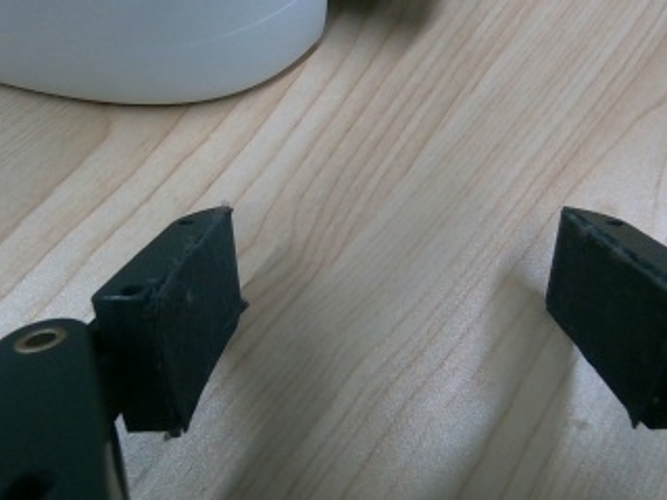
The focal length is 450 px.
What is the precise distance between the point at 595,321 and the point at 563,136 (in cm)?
6.7

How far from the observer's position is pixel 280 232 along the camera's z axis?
0.114m

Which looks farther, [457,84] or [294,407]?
[457,84]

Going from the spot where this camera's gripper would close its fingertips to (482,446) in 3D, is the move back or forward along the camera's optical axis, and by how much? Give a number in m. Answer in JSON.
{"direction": "back", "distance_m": 0.020}

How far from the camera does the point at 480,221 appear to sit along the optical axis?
11.2 cm

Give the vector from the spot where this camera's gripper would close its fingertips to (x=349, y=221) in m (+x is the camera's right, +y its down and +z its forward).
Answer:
(-0.014, -0.009, 0.003)

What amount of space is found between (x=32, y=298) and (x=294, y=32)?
93mm

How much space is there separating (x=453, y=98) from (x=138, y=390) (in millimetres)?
109

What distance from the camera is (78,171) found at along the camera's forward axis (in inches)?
4.89

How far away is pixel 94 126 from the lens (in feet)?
0.429

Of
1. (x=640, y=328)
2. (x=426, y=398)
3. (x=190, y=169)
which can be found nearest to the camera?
(x=640, y=328)

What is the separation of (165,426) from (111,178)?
7.6 centimetres

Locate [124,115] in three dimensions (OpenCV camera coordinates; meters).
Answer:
(-0.059, -0.038, 0.132)

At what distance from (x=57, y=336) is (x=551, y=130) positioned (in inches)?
4.89

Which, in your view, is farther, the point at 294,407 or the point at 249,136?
the point at 249,136

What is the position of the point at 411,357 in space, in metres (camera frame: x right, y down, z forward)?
(0.017, 0.024, 0.099)

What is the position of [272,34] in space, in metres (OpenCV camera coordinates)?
(-0.016, -0.056, 0.117)

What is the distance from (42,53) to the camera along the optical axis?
11.8 cm

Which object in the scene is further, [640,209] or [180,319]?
[640,209]

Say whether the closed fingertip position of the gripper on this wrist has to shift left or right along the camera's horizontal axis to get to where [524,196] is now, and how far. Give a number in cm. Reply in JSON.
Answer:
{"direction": "right", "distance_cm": 3.2}

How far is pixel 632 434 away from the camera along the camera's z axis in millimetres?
89

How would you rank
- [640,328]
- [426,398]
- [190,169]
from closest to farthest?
1. [640,328]
2. [426,398]
3. [190,169]

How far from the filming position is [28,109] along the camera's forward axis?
0.439 feet

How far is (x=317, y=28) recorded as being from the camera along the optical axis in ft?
0.431

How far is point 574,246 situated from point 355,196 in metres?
0.055

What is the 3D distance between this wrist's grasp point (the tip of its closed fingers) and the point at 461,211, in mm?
19

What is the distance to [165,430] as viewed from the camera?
71mm
